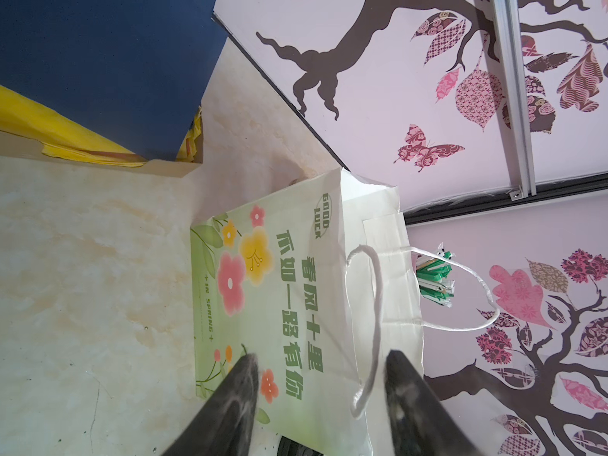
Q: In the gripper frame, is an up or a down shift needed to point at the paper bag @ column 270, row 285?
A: The gripper should go down.
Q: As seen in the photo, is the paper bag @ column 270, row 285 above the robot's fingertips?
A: Yes.
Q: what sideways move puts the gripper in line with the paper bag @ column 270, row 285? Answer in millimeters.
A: Close to 45 millimeters left.
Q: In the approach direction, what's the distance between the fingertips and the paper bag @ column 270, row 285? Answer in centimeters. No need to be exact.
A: Approx. 14 centimeters.
